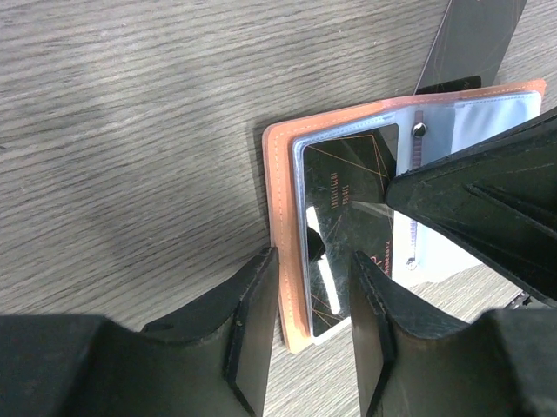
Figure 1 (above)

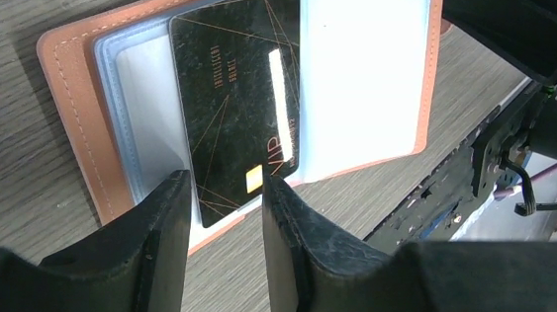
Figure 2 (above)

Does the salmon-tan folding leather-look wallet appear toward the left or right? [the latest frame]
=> right
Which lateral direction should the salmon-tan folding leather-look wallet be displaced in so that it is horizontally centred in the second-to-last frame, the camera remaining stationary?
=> left
